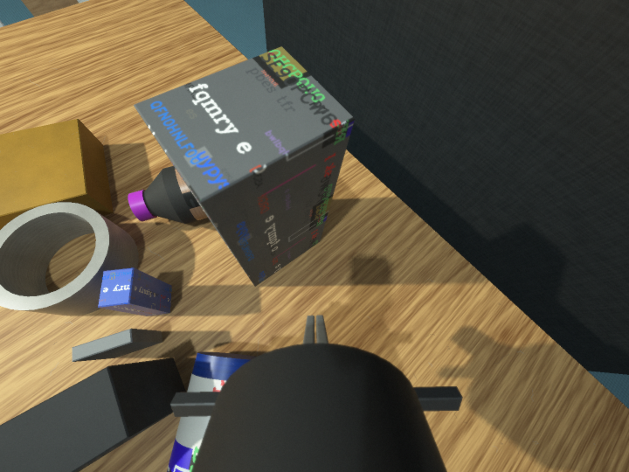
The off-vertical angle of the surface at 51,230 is 0°.
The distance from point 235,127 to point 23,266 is 0.270 m.
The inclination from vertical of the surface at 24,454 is 90°.
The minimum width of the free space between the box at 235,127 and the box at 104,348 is 0.094 m.
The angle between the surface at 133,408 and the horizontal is 90°.
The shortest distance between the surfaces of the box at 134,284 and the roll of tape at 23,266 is 0.021 m.
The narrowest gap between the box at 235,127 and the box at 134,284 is 0.067 m.
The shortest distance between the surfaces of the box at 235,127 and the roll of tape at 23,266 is 0.088 m.
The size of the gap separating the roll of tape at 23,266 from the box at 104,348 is 0.041 m.
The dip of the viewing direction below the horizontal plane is 67°.
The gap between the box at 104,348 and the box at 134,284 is 0.016 m.
